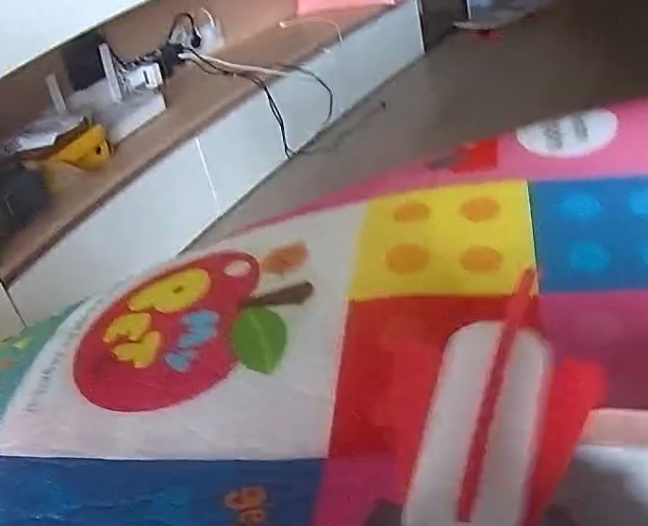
The distance between the lens and the surface at (346, 81) is 1.94 metres.
Seen from the camera, the surface at (259, 267) lies at a depth of 0.41 metres.
The camera is separated from the surface at (600, 68) by 1.96 metres.
Of the surface at (41, 211) and the surface at (292, 193), nearest the camera position is the surface at (41, 211).
The estimated distance from the surface at (628, 493) to the surface at (41, 211) is 1.31 metres.
